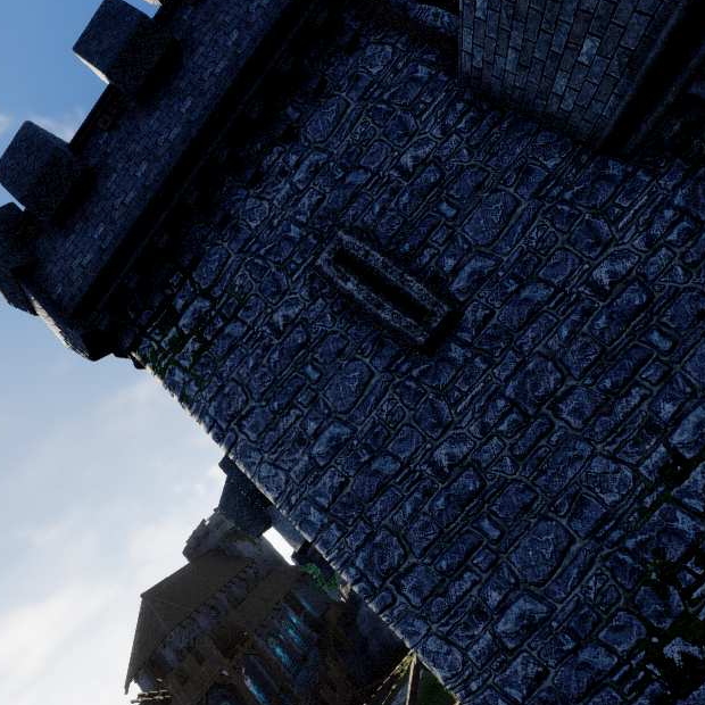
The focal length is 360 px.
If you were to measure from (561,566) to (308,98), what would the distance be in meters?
8.74

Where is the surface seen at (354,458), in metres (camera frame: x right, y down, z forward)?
(0.03, 1.71, 5.91)

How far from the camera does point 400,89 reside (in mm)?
6316

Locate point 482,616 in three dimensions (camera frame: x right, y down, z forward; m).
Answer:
(1.85, 3.75, 5.20)

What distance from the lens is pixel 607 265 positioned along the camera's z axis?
17.0 ft

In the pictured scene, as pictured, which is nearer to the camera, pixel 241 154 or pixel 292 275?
pixel 292 275

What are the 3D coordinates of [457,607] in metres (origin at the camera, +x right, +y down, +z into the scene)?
(1.52, 3.68, 5.30)

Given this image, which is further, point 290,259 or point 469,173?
point 290,259

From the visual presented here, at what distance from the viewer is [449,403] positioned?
18.4 ft

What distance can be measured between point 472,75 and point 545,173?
196 cm

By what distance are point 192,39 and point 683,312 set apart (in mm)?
9705

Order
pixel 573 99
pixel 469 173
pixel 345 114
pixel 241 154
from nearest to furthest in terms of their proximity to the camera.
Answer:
1. pixel 573 99
2. pixel 469 173
3. pixel 345 114
4. pixel 241 154

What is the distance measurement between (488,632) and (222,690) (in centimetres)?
3802

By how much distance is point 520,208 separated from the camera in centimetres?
559

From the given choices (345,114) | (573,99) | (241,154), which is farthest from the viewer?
(241,154)

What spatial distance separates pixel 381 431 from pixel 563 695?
4134 mm

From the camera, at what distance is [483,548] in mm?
5280

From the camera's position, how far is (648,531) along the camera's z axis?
4.78 meters

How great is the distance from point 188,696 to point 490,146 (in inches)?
1462

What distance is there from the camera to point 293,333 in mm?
6409

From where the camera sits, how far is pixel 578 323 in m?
5.23

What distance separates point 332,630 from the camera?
40493 millimetres

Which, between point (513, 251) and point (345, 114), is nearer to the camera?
point (513, 251)
